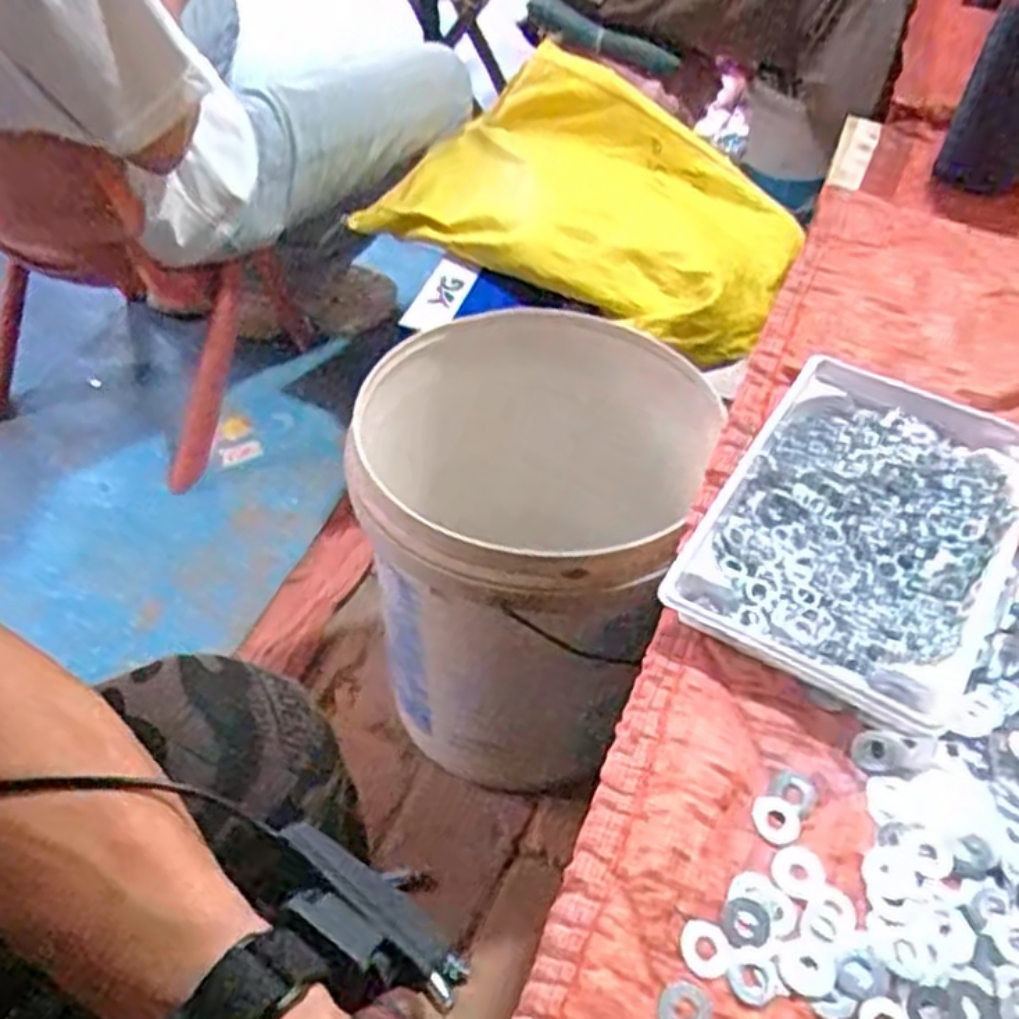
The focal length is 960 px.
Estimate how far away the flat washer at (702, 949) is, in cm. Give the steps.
Endpoints: (704, 920), (704, 979)
Physical span ~ 2.5 cm
Span in pixels = 979 - 920 = 59 px
Depth = focal length * physical span / span in pixels = 960 * 2.5 / 59 = 40.7 cm
